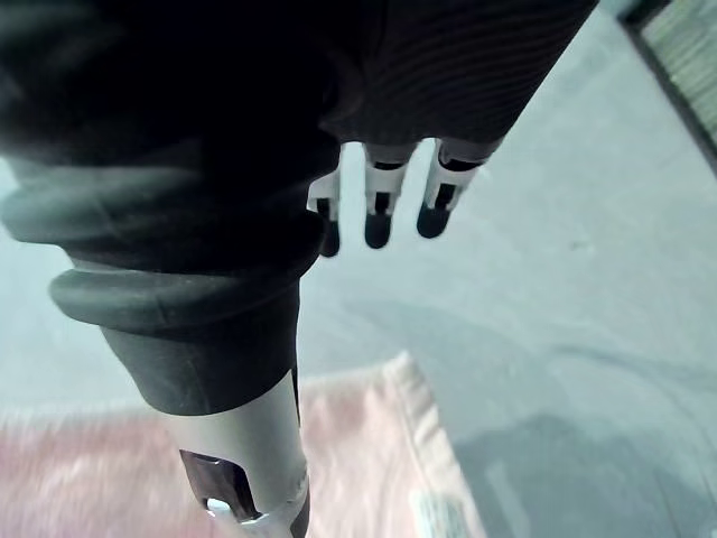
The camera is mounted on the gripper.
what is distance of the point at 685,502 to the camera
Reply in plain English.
About 24.0 cm.
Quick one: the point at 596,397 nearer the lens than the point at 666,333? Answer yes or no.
Yes
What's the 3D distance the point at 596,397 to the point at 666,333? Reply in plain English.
13.1 cm
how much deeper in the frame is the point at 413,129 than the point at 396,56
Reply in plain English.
Approximately 2.5 cm.
